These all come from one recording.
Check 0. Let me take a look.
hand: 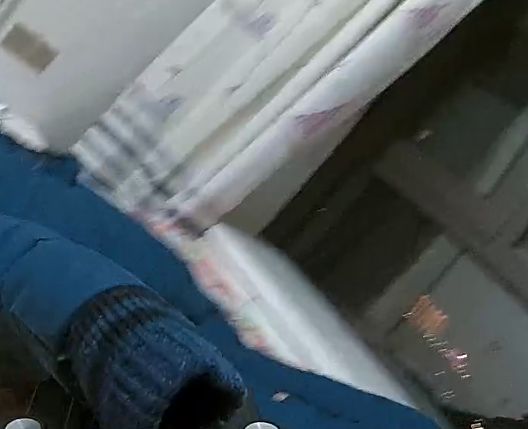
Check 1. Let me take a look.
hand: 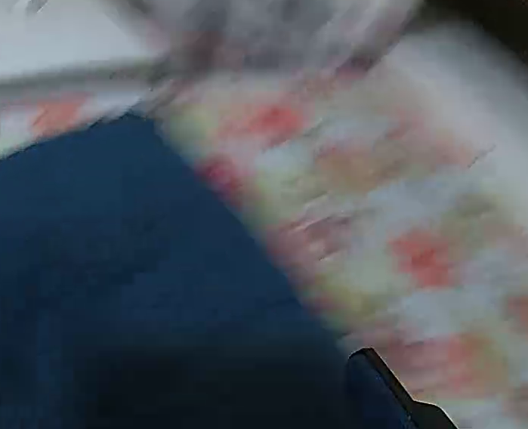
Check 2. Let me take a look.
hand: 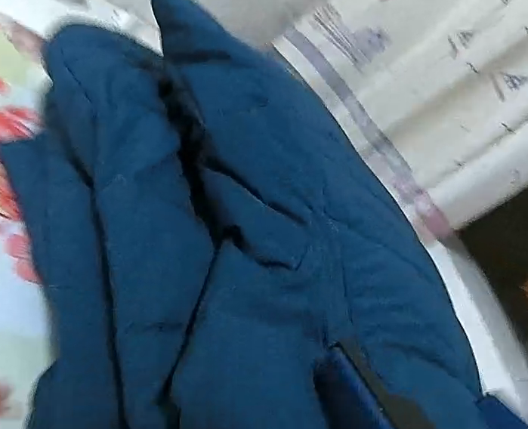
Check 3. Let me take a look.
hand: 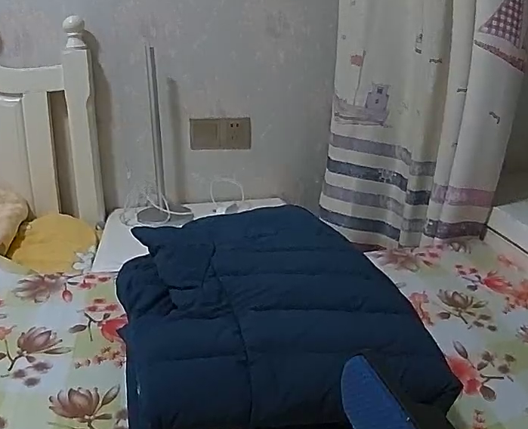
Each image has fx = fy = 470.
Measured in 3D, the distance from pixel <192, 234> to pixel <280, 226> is 106mm.
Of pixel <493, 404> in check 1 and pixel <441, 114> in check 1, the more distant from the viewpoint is pixel <441, 114> in check 1.
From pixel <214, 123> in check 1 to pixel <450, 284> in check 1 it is 286mm.
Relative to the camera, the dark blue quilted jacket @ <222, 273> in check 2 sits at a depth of 133mm.
